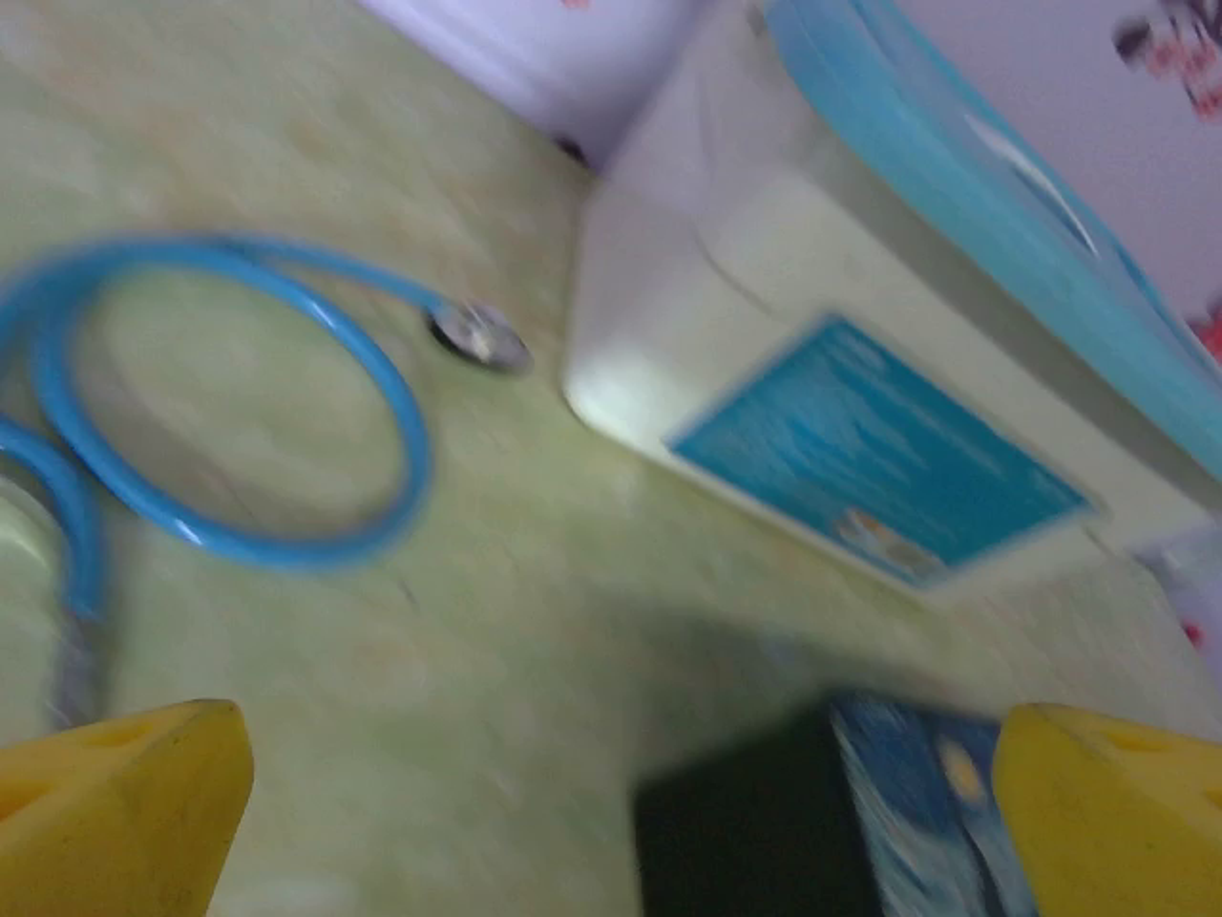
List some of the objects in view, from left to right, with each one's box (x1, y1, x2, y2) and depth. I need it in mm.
- blue cable: [0, 237, 445, 627], 209 mm
- white plastic container: [361, 0, 706, 168], 472 mm
- white plastic container: [565, 0, 1222, 600], 260 mm
- black box: [634, 693, 1037, 917], 184 mm

